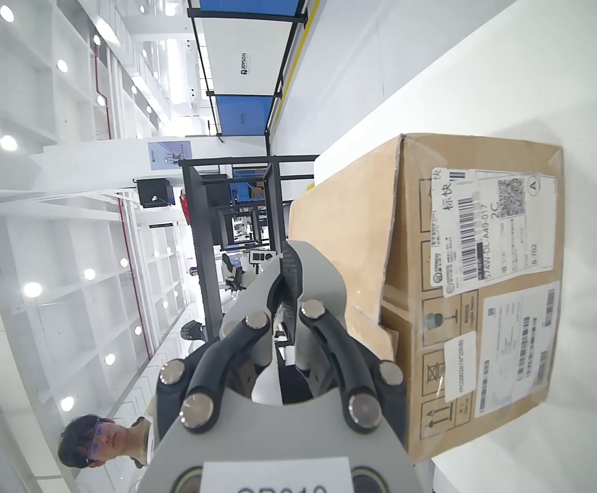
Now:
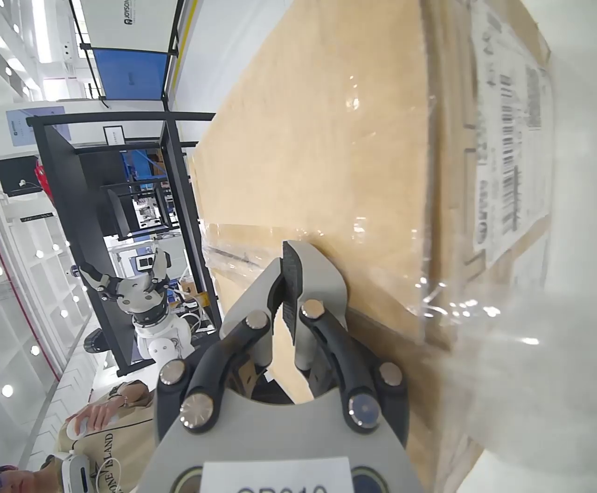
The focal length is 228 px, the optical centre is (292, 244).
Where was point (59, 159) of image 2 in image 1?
[195, 189]
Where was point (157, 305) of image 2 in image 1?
hidden
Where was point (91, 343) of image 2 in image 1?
[186, 331]
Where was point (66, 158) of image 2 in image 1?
[198, 188]
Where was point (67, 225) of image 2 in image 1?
[195, 236]
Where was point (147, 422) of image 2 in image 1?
hidden
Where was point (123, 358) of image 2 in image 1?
hidden
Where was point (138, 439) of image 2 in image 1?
hidden
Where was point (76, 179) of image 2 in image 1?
[203, 202]
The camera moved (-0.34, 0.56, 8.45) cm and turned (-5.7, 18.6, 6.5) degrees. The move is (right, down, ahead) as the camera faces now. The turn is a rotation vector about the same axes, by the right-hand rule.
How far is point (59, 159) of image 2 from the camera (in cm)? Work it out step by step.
Same point in image 1: (195, 189)
Lens distortion: too large to triangulate
Depth by eye ≈ 55.6 cm
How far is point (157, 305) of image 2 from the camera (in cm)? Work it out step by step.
Same point in image 1: hidden, so can't triangulate
Depth by eye ≈ 43.0 cm
